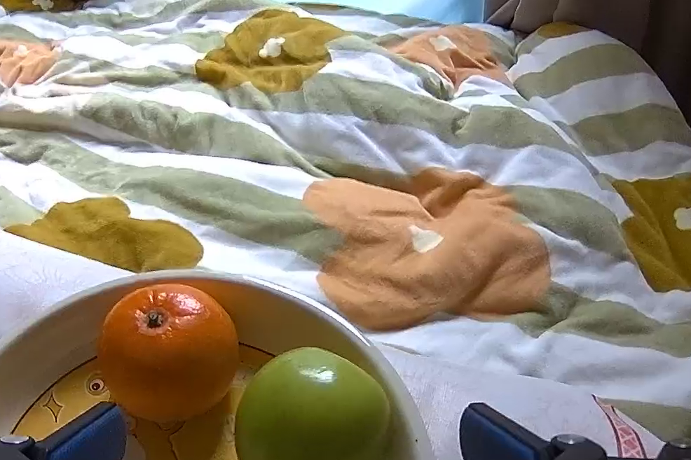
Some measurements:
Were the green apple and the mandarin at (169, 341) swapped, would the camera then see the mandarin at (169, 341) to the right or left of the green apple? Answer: right
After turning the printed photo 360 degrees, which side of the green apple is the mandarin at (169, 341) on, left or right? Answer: left
